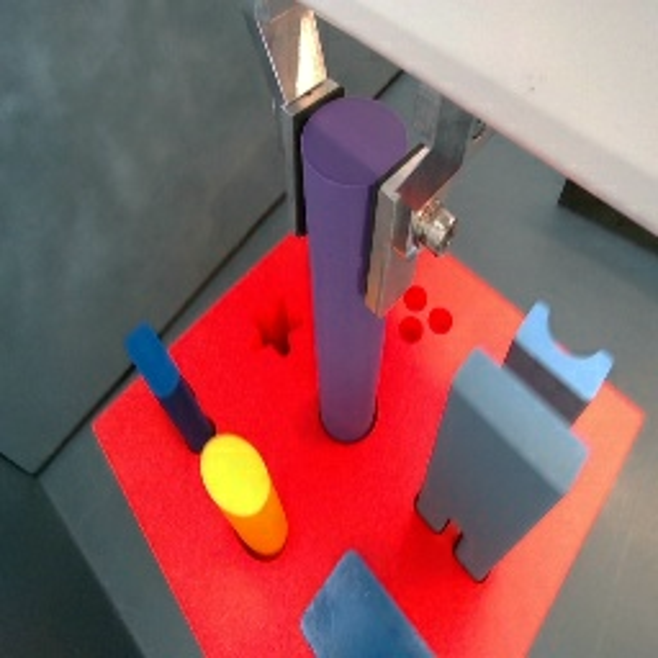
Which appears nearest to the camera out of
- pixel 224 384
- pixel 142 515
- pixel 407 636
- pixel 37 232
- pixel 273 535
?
pixel 407 636

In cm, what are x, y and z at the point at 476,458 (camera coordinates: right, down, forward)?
(5.4, 3.3, 13.8)

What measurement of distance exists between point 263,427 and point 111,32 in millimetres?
264

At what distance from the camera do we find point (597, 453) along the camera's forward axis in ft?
0.706

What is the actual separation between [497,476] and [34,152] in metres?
0.332

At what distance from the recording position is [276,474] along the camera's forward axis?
0.225 m

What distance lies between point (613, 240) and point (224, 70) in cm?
35.6

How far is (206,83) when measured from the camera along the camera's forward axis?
34.9cm

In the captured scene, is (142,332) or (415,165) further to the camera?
(142,332)

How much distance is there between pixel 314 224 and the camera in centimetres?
13.8

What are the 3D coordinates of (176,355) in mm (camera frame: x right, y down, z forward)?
(-95, 12, 265)

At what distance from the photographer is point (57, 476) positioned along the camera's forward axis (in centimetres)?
28.7

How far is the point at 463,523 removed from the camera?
0.172 meters

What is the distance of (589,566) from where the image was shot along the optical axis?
0.775 ft

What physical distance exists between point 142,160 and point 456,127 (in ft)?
0.955

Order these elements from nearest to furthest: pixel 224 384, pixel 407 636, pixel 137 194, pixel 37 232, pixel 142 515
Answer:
pixel 407 636, pixel 142 515, pixel 224 384, pixel 37 232, pixel 137 194

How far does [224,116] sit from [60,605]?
0.298 metres

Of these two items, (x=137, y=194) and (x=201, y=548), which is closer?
(x=201, y=548)

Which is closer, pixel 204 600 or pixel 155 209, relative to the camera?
pixel 204 600

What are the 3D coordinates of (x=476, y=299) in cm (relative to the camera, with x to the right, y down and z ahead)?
(10.2, -1.6, 26.4)

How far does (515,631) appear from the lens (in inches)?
7.20

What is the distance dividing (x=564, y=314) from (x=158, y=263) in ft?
1.071

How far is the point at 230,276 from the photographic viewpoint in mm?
356
